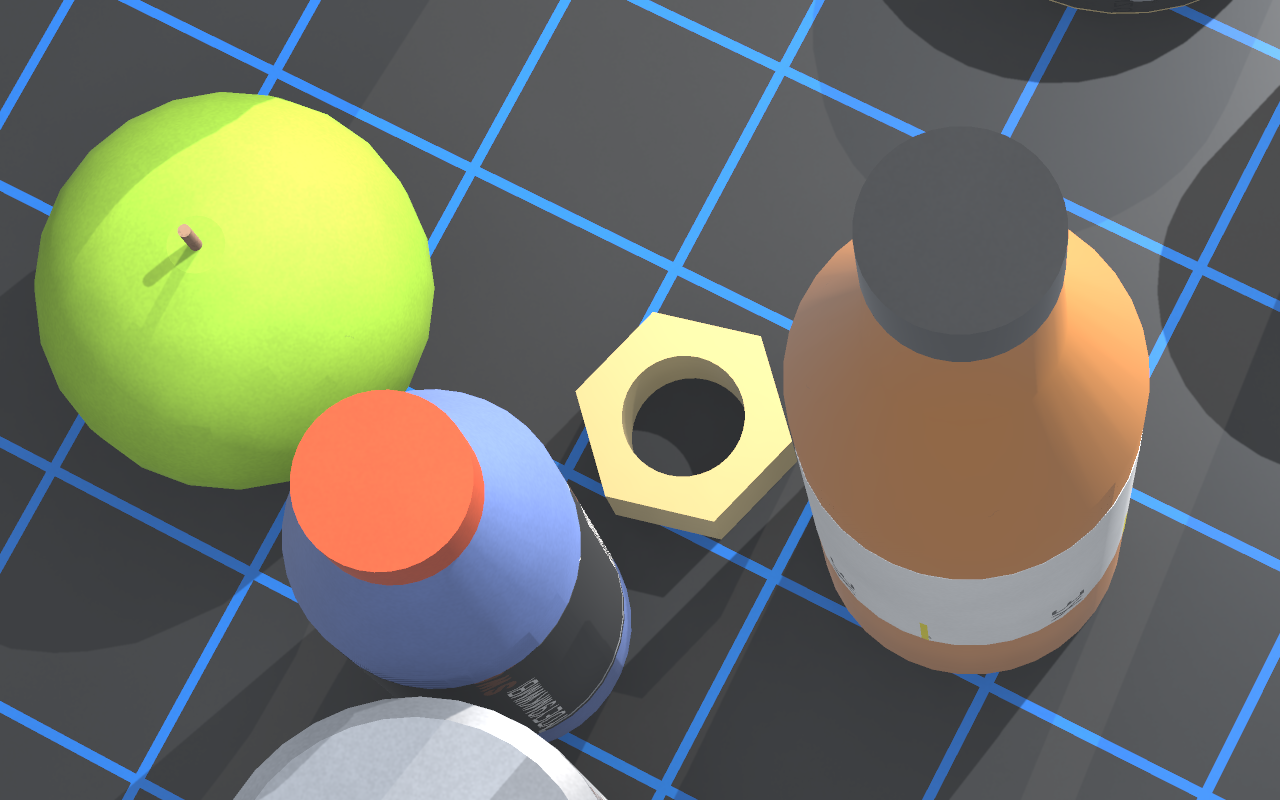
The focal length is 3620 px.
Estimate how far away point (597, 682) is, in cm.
70.8
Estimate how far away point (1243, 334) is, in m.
0.731
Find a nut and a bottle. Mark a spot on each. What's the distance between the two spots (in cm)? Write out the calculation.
Nut: pixel (658, 366), depth ~ 72.4 cm
Bottle: pixel (967, 407), depth ~ 54.4 cm
Offset in the image plane ~ 4.6 cm
Depth offset = 72.4 - 54.4 = 18.0 cm
Straight-line distance = sqrt(offset in the image plane**2 + depth offset**2) = sqrt(4.6**2 + 18.0**2) = 18.6 cm
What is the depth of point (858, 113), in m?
0.749
